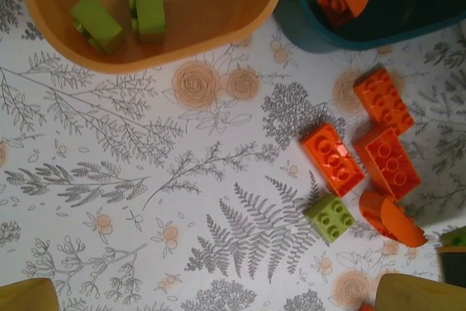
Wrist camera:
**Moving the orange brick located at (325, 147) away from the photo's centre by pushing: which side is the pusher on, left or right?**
left

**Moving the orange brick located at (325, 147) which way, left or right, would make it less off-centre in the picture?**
left

